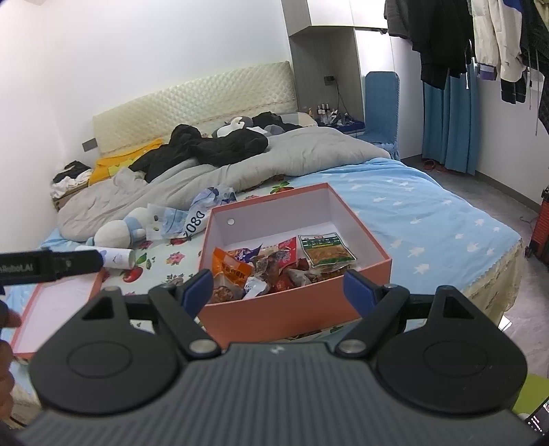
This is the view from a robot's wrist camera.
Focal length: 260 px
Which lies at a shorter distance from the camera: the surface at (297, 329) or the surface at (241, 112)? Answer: the surface at (297, 329)
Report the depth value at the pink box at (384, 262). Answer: around 34.2 cm
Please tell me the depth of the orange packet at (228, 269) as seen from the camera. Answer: around 45.0 cm
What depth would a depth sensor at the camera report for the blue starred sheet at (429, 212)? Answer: around 63.2 cm
